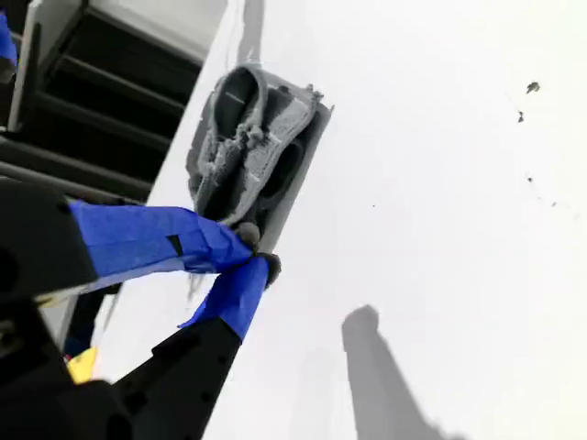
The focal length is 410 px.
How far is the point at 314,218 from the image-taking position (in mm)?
201

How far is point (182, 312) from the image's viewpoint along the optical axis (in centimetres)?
33.3

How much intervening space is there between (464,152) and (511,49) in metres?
0.035

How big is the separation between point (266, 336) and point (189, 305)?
13.4 centimetres

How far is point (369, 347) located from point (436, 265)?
3.8cm

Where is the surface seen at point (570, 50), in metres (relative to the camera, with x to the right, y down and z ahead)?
(0.073, -0.045, 0.111)

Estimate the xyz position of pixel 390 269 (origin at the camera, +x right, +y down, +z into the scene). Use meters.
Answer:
(0.033, 0.018, 0.146)

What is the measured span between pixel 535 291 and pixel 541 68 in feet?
0.212

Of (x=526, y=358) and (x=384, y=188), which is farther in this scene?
(x=384, y=188)

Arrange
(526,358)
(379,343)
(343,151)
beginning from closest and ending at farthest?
(526,358) → (379,343) → (343,151)

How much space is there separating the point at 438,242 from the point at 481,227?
15mm

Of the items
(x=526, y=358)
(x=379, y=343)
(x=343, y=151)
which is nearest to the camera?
(x=526, y=358)

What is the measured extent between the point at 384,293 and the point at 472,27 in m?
0.098

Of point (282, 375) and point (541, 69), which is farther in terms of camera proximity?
point (282, 375)

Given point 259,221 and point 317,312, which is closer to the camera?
point 317,312

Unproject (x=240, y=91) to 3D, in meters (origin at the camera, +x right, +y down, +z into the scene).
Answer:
(-0.035, -0.080, 0.260)

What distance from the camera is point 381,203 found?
0.161 metres

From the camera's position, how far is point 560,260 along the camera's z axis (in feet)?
0.336

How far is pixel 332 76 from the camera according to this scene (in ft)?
0.747

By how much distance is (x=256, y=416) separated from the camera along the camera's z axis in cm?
19.5

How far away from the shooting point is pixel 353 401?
143 millimetres

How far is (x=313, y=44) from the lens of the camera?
0.859ft

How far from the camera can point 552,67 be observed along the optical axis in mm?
117
